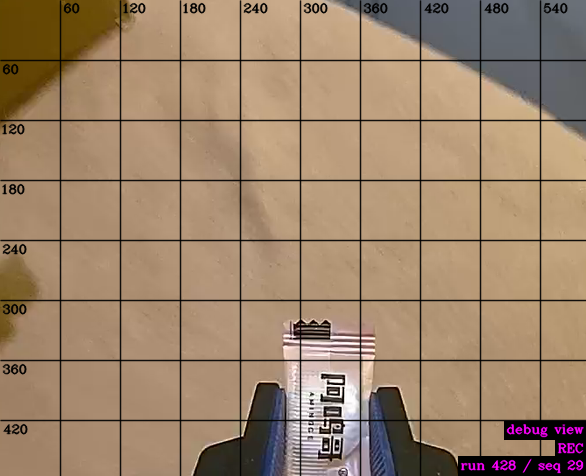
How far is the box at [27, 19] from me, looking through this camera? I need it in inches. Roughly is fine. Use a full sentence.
The box at [27, 19] has a depth from the camera of 9 inches.
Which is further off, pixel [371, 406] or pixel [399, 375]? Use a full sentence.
From the camera's viewpoint, the farther of pixel [371, 406] and pixel [399, 375] is pixel [399, 375].
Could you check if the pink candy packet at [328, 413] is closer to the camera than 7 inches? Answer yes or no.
Yes
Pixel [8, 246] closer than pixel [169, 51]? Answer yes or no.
Yes
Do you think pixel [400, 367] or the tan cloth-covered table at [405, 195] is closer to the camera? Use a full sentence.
In the comparison between pixel [400, 367] and the tan cloth-covered table at [405, 195], the closer to the camera is pixel [400, 367].
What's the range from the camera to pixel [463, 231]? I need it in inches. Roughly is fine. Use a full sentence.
Seen from the camera, pixel [463, 231] lies at a depth of 7 inches.
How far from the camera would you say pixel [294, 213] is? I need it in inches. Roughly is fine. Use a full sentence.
The z-distance from the camera to pixel [294, 213] is 8 inches.
